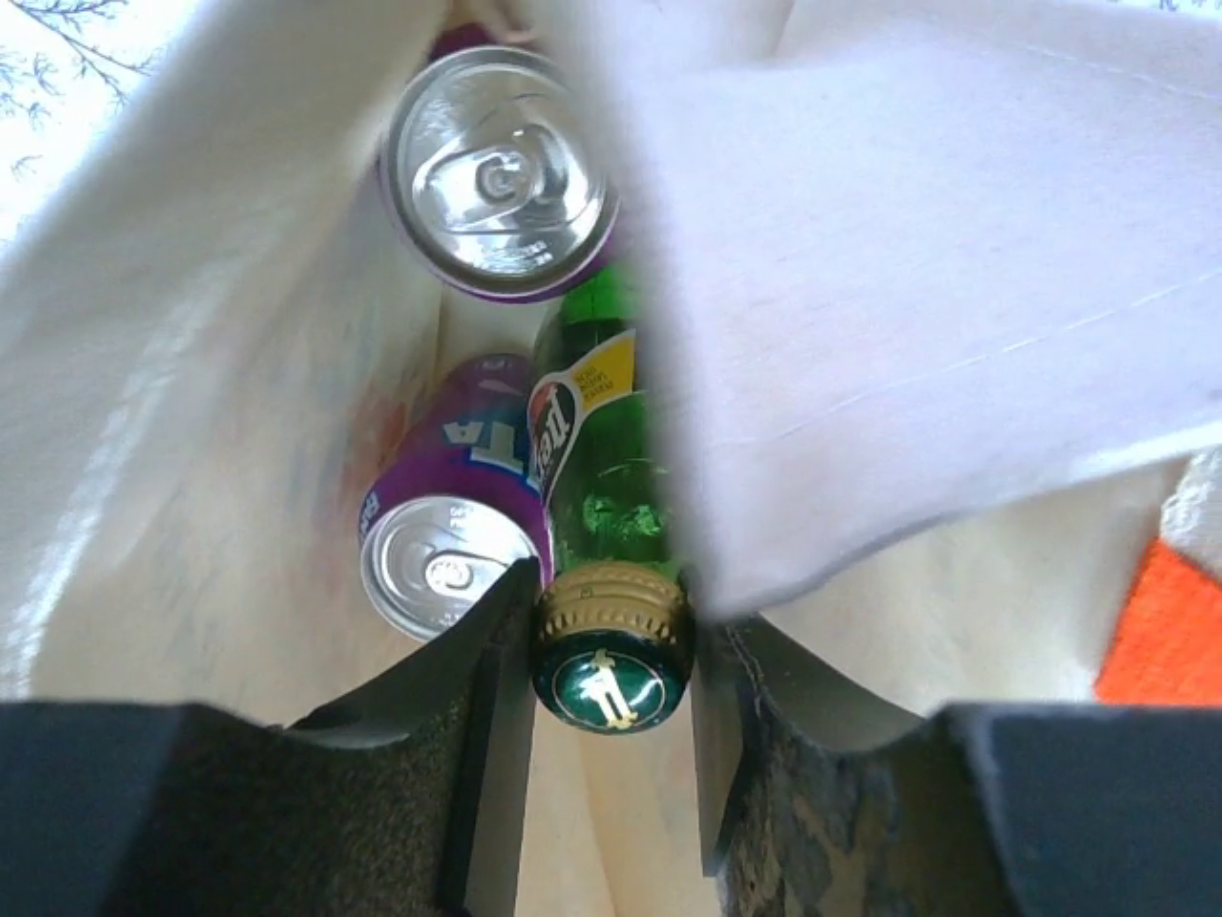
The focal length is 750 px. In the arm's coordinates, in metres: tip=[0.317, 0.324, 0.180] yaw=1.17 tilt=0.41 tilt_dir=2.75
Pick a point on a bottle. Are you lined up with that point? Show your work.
Bottle: at (613, 640)
Where the gripper would land: (614, 560)
Error right in the picture ≈ 0.000 m
Error up in the picture ≈ 0.007 m (measured parallel to the ground, though from here the point appears below the landing spot)
Picture right, in the arm's axes = (cos(yaw), sin(yaw)) = (cos(1.17), sin(1.17)) = (0.390, 0.921)
Picture up, in the arm's axes = (-sin(yaw), cos(yaw)) = (-0.921, 0.390)
Move = error right · picture right + error up · picture up = 0.000 · (0.390, 0.921) + 0.007 · (-0.921, 0.390) = (-0.006, 0.003) m
Goal = tip + move = (0.317, 0.324) + (-0.006, 0.003) = (0.311, 0.327) m
Length of the move = √((-0.006)² + 0.003²) = 0.007 m
Lined up (within 0.02 m)? 0.007 < 0.02, so yes
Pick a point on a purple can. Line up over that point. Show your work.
Purple can: at (451, 514)
Where the gripper would land: (614, 560)
Error right in the picture ≈ -0.047 m
Error up in the picture ≈ -0.022 m (measured parallel to the ground, though from here the point appears above the landing spot)
Picture right, in the arm's axes = (cos(yaw), sin(yaw)) = (cos(1.17), sin(1.17)) = (0.390, 0.921)
Picture up, in the arm's axes = (-sin(yaw), cos(yaw)) = (-0.921, 0.390)
Move = error right · picture right + error up · picture up = -0.047 · (0.390, 0.921) + (-0.022) · (-0.921, 0.390) = (0.002, -0.052) m
Goal = tip + move = (0.317, 0.324) + (0.002, -0.052) = (0.319, 0.272) m
Length of the move = √(0.002² + (-0.052)²) = 0.052 m
Lined up already (within 0.02 m)? 0.052 ≥ 0.02, so no
